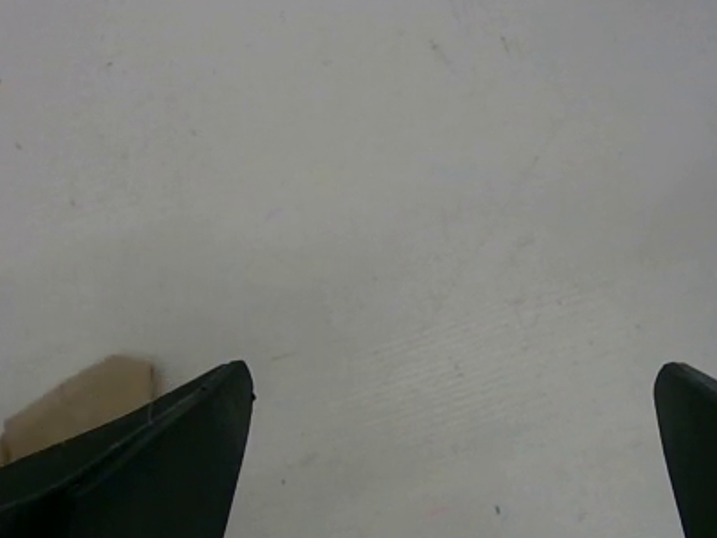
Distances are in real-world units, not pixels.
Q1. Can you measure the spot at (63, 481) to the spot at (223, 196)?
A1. About 13.6 inches.

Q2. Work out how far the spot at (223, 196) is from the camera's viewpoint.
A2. About 16.8 inches.

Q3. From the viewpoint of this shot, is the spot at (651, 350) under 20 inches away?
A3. Yes.

